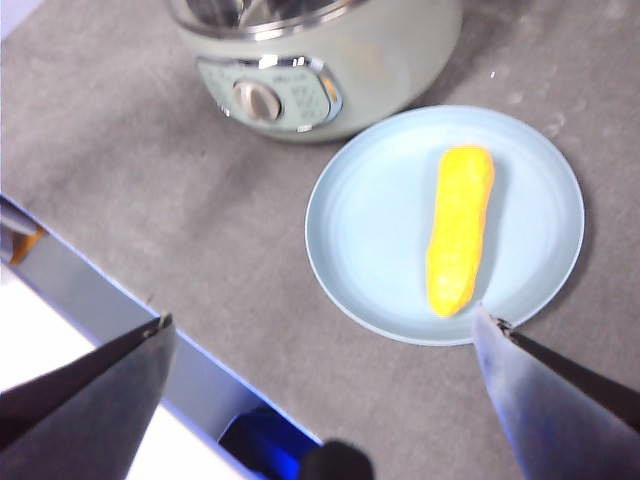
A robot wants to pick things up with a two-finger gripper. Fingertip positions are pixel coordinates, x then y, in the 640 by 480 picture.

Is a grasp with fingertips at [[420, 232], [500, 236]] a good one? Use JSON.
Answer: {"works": true}

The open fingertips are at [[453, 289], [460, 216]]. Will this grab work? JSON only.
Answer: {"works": false, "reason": "too_narrow"}

